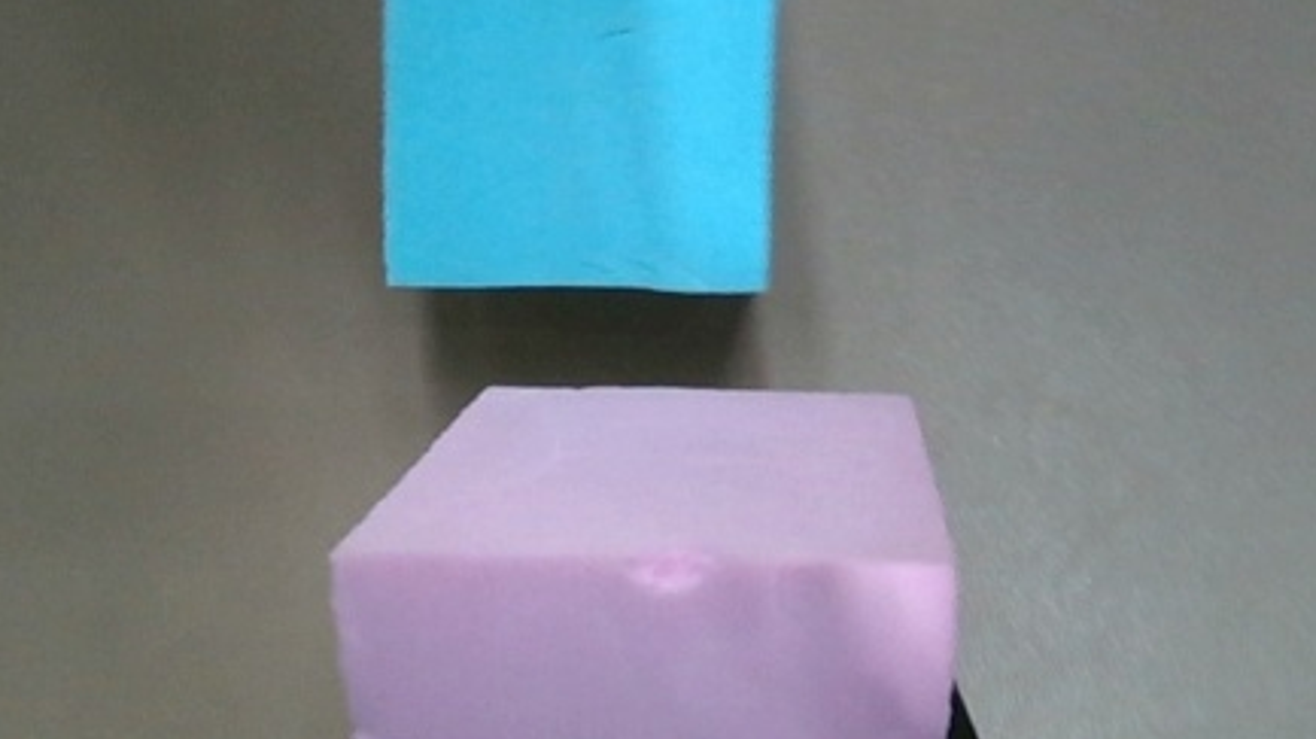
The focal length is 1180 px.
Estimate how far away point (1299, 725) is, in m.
0.252
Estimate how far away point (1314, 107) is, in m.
0.238
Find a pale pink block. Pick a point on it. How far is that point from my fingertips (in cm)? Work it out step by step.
Where the fingertips would meet: at (680, 694), depth ≈ 16.4 cm
Pale pink block: at (645, 618), depth ≈ 11.7 cm
Ahead = object depth - fingertip depth = 11.7 - 16.4 = -4.7 cm
Right of the fingertips ≈ 0.0 cm
Down from the fingertips ≈ -2.5 cm
Total distance = √(ahead² + right² + down²) = √((-4.7)² + 0.0² + (-2.5)²) = 5.3 cm
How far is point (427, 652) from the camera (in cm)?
11.7
